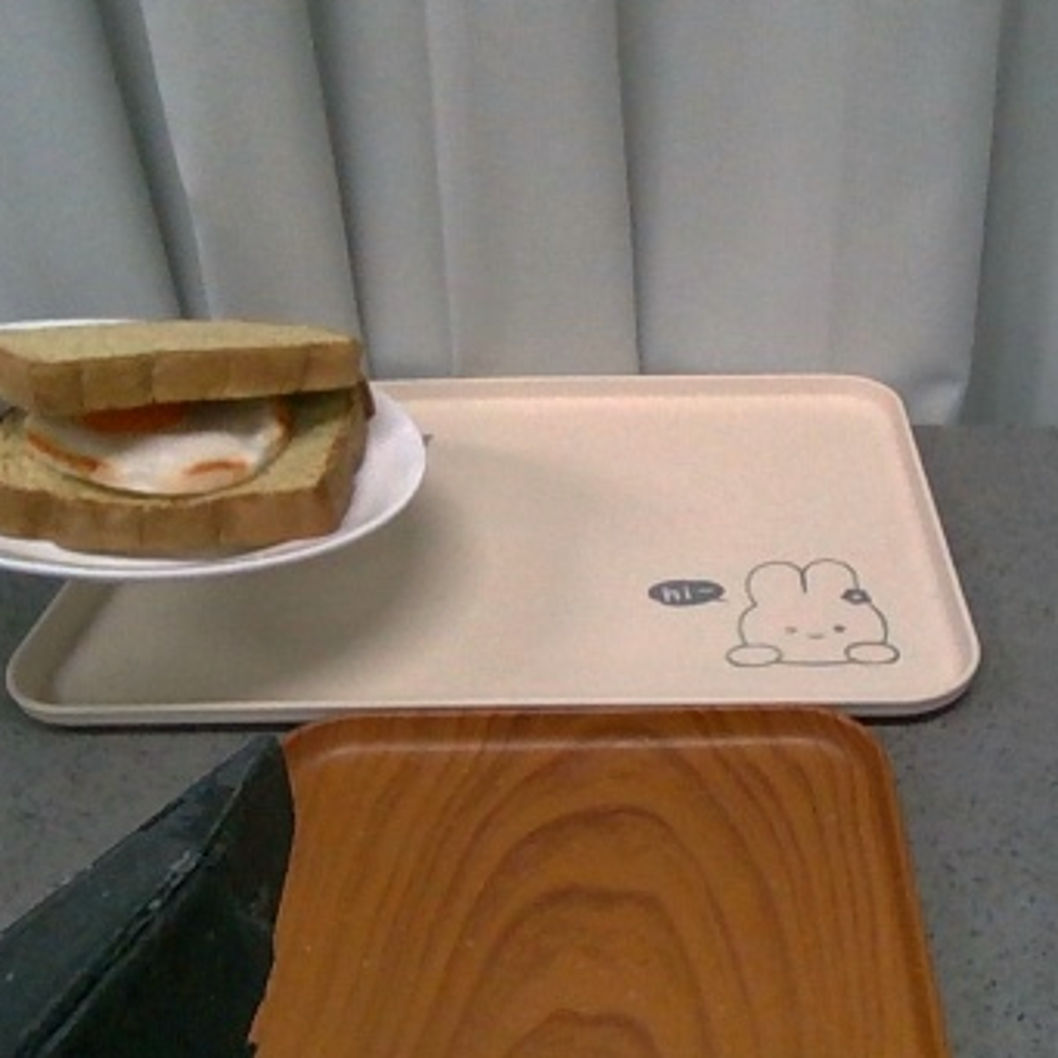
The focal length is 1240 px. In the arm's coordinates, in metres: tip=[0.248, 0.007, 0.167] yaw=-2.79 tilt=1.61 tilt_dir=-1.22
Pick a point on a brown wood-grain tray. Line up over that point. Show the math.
Brown wood-grain tray: pixel (600, 957)
Where the gripper would land: below the picture
Gap right in the picture ≈ -0.039 m
Gap up in the picture ≈ 0.182 m
Picture right, in the arm's axes = (cos(yaw), sin(yaw)) = (cos(-2.79), sin(-2.79)) = (-0.939, -0.344)
Picture up, in the arm's axes = (-sin(yaw), cos(yaw)) = (0.344, -0.939)
Move = gap right × picture right + gap up × picture up = -0.039 × (-0.939, -0.344) + 0.182 × (0.344, -0.939) = (0.099, -0.157) m
Goal = tip + move = (0.248, 0.007) + (0.099, -0.157) = (0.347, -0.150) m
Distance to move = √(0.099² + (-0.157)²) = 0.186 m
Lined up before the move (within 0.02 m)? 0.186 ≥ 0.02, so no
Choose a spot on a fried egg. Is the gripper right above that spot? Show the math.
Fried egg: pixel (172, 445)
Where the gripper would land: below the picture
Gap right in the picture ≈ -0.193 m
Gap up in the picture ≈ 0.320 m
Picture right, in the arm's axes = (cos(yaw), sin(yaw)) = (cos(-2.79), sin(-2.79)) = (-0.939, -0.344)
Picture up, in the arm's axes = (-sin(yaw), cos(yaw)) = (0.344, -0.939)
Move = gap right × picture right + gap up × picture up = -0.193 × (-0.939, -0.344) + 0.320 × (0.344, -0.939) = (0.291, -0.234) m
Goal = tip + move = (0.248, 0.007) + (0.291, -0.234) = (0.539, -0.227) m
Distance to move = √(0.291² + (-0.234)²) = 0.373 m
Lined up (within 0.02 m)? 0.373 ≥ 0.02, so no
